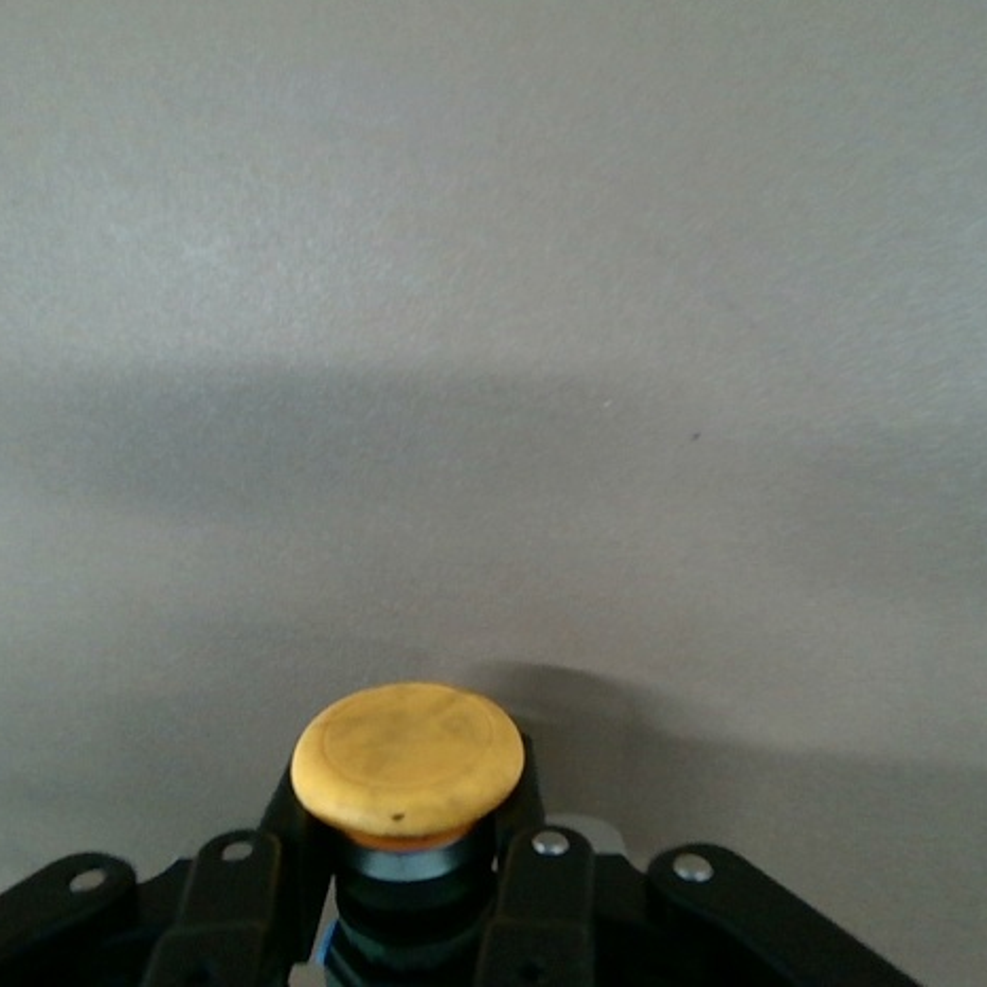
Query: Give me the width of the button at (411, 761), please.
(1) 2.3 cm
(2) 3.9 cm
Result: (2) 3.9 cm
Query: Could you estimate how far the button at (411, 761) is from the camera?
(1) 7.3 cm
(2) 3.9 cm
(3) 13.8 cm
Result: (3) 13.8 cm
